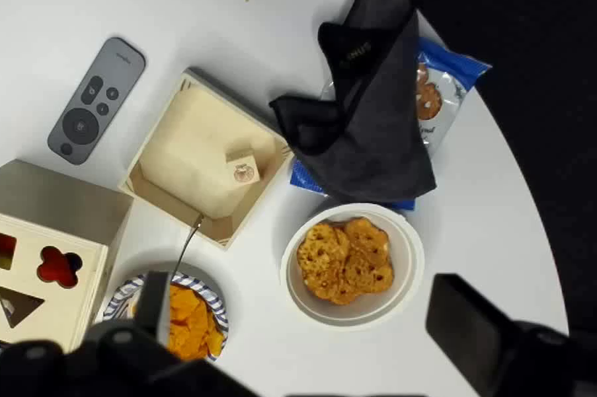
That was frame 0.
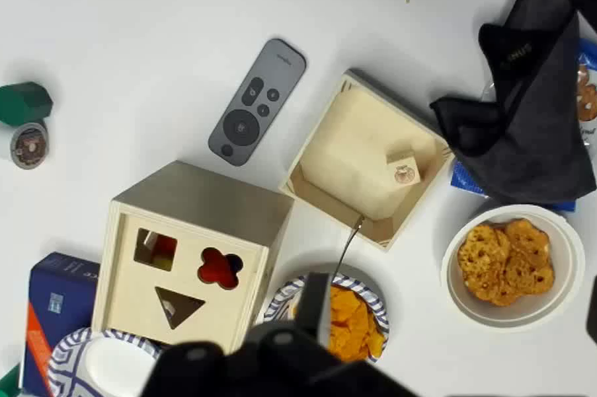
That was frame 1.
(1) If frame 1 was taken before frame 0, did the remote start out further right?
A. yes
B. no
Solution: A
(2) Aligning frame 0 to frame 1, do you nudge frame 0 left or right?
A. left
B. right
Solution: B
